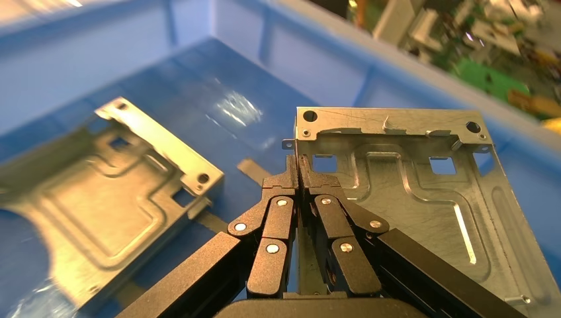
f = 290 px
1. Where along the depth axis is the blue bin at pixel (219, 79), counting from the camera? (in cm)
28 cm
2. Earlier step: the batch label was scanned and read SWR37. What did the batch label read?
The batch label read SWR37.
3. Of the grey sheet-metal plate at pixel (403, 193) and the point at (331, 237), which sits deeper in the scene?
the grey sheet-metal plate at pixel (403, 193)
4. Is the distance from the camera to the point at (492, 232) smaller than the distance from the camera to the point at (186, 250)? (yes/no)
yes
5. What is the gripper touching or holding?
Apparently a sheet-metal part's edge
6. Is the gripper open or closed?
The gripper's fingers are closed or nearly closed.
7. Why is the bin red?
It isn't red; it's blue.
